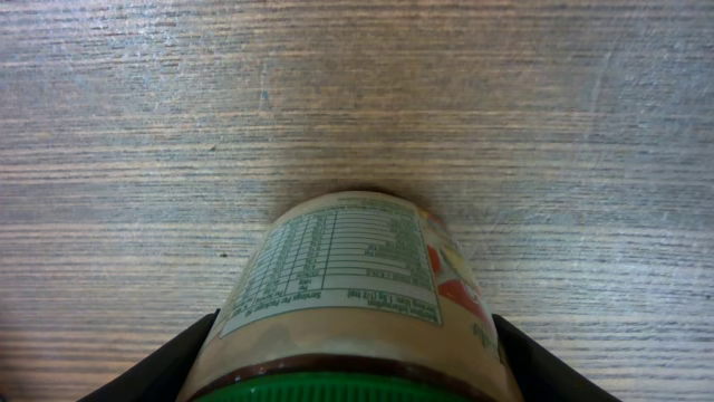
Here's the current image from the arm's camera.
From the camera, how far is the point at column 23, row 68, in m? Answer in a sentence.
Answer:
The point at column 23, row 68 has a depth from the camera of 0.095 m.
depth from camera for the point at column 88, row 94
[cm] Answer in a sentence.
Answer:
The point at column 88, row 94 appears at a camera distance of 9.7 cm.
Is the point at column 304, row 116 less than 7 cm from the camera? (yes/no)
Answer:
no
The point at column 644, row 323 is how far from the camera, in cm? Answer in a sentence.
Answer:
Along the camera's viewing axis, the point at column 644, row 323 is 11.9 cm out.
